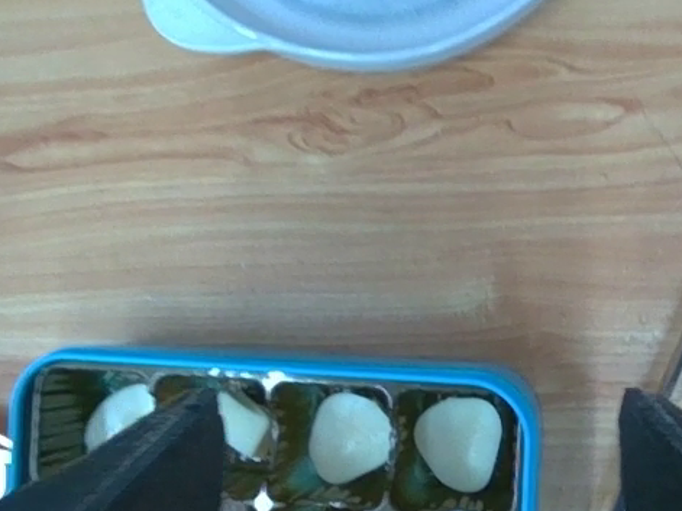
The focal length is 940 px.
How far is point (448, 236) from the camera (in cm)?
36.2
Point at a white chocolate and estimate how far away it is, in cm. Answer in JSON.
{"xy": [461, 424], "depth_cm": 32.7}
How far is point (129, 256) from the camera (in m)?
0.382
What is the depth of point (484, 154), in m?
0.360
